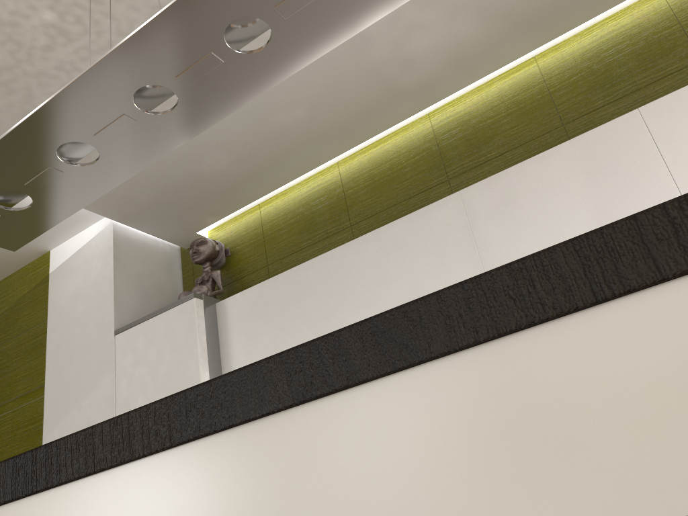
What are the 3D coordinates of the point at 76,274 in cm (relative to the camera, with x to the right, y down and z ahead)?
(-142, 9, 318)

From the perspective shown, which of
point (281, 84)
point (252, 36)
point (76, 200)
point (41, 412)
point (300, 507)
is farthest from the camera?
point (41, 412)

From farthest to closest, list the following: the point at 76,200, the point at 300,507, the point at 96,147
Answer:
the point at 76,200, the point at 96,147, the point at 300,507

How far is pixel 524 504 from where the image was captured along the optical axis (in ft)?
1.37

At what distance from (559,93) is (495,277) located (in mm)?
2267

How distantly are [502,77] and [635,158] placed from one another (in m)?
0.92

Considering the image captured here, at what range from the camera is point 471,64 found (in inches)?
98.7

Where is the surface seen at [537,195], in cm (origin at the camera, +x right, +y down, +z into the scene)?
(66, -21, 205)

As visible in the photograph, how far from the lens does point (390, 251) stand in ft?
7.58

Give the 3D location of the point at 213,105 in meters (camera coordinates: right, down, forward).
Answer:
(-0.32, -0.38, 1.47)

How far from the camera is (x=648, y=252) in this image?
16.3 inches

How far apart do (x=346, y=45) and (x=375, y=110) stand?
1.40 ft

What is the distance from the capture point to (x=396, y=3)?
1.30 m

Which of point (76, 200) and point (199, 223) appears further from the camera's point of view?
point (199, 223)

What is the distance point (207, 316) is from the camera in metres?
2.67

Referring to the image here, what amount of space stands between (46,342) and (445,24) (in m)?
2.53

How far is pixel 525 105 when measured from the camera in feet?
8.36

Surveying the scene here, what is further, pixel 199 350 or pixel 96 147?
pixel 199 350

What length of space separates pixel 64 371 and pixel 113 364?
1.24 feet

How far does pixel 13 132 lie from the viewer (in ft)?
4.70

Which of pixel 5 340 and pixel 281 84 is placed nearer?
pixel 281 84

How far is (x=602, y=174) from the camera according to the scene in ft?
6.40

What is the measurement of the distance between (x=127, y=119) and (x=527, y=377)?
1.29 meters
